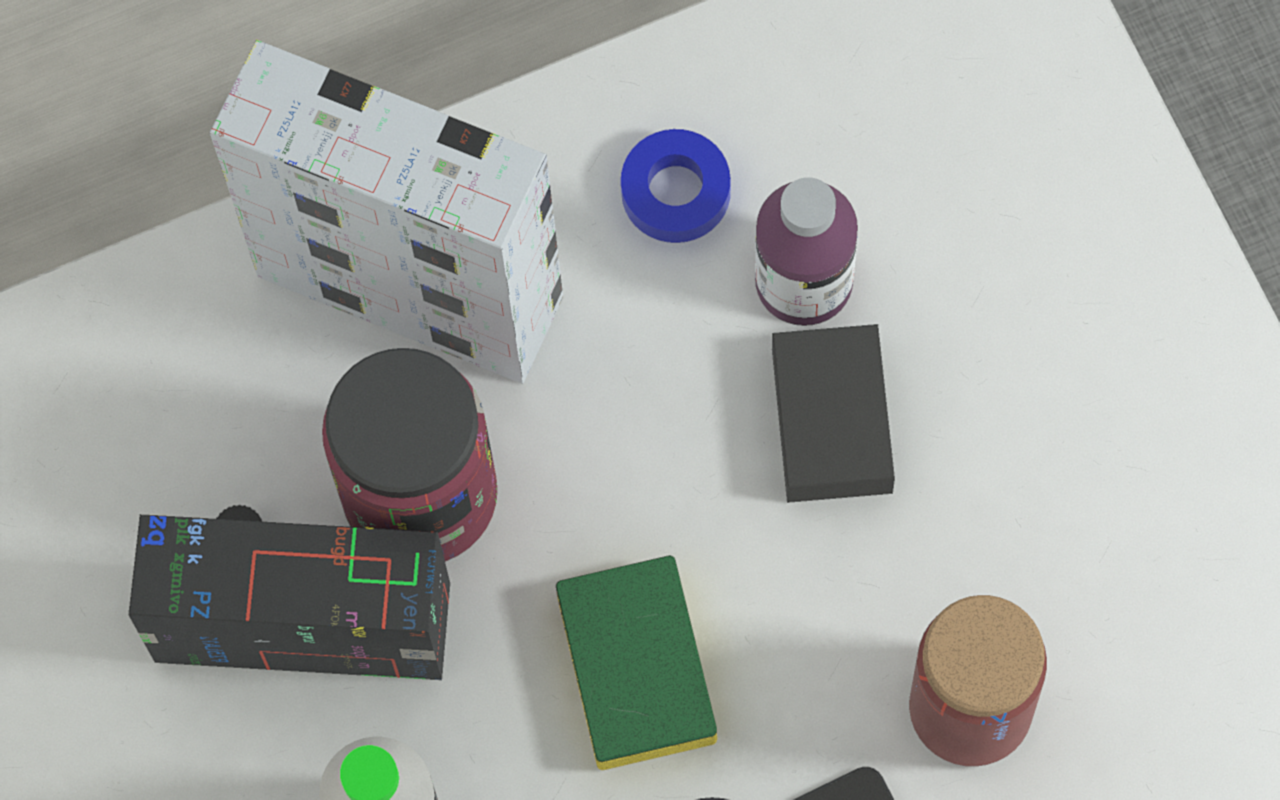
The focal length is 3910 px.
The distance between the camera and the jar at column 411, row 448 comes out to 209 cm.
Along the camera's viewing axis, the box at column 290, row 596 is 210 cm out.
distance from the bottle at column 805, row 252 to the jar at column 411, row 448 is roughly 25 cm
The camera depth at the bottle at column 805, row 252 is 216 cm.
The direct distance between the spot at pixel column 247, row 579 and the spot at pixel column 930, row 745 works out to 39 cm.
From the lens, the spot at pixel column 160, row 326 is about 226 cm away.
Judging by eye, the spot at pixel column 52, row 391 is 225 cm from the camera.
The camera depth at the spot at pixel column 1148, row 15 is 334 cm.
